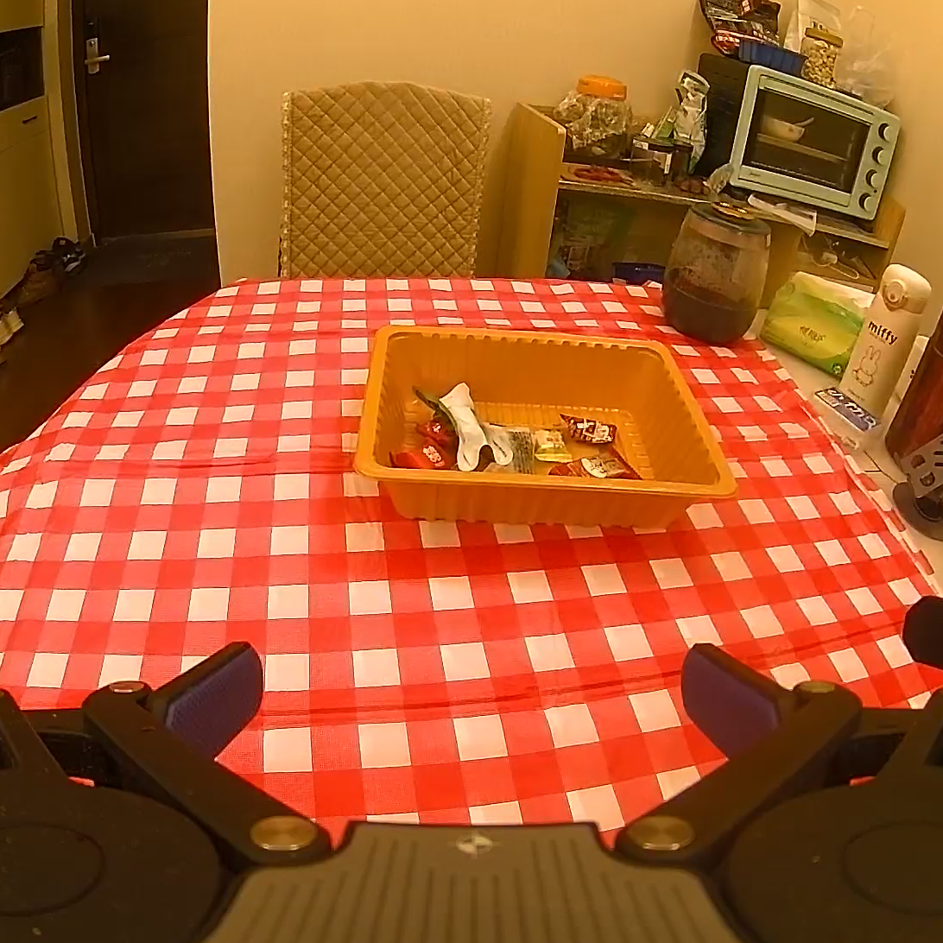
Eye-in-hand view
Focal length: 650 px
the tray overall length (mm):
277
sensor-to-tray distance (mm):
456
